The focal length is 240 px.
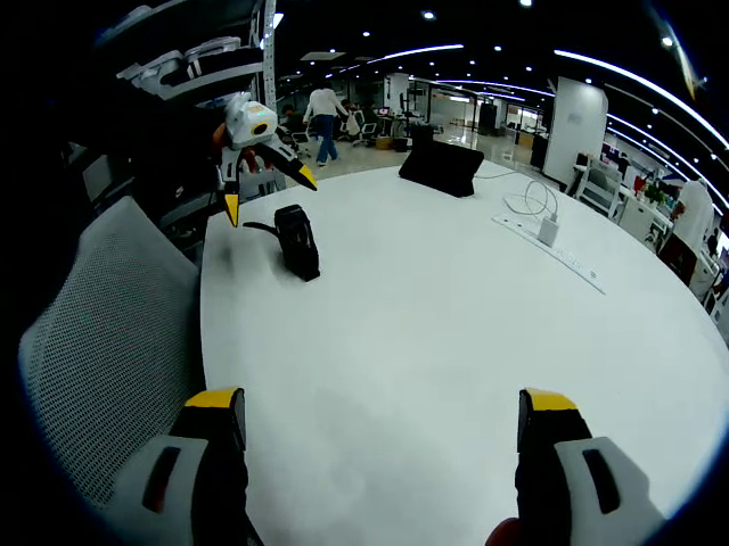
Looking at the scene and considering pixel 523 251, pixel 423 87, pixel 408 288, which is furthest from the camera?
pixel 423 87

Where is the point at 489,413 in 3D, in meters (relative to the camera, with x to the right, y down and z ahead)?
(0.109, 0.126, 0.184)

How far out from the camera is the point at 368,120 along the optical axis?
4.338m

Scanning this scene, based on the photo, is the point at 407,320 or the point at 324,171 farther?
the point at 324,171

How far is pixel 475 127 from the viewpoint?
478.5 cm

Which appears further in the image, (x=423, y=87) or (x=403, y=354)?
(x=423, y=87)

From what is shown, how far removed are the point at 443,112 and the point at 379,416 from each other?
6.419 m

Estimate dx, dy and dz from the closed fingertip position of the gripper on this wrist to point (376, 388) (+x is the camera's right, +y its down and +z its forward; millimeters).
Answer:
(-1, 42, 88)

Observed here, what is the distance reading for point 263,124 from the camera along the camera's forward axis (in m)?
0.268

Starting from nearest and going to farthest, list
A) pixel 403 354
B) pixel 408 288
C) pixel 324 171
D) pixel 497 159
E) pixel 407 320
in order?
pixel 403 354 < pixel 407 320 < pixel 408 288 < pixel 324 171 < pixel 497 159

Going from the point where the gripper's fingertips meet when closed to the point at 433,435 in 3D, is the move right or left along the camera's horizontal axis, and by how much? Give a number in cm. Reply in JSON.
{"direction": "right", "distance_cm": 4.8}

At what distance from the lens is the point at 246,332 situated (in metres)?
0.261

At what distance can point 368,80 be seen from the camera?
467.7cm

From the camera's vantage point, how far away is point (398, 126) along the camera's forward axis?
427.0 centimetres

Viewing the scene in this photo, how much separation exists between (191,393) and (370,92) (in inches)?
269.05

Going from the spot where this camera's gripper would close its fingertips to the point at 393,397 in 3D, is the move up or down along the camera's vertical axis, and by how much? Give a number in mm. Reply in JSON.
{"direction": "down", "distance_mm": 48}

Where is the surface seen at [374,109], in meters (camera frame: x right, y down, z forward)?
(0.019, -3.778, 4.417)

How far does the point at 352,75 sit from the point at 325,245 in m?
6.728

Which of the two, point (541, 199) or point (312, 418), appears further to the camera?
point (541, 199)

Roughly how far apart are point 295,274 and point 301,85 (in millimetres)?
6773

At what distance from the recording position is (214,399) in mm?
62

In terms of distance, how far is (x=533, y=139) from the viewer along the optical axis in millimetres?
4033

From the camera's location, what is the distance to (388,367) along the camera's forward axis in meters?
0.230

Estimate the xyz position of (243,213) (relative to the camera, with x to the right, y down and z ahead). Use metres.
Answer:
(-0.331, -0.169, 0.537)

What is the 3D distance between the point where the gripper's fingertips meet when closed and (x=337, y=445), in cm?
9.8

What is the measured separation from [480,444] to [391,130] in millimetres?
5288

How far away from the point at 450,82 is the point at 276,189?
661.3 centimetres
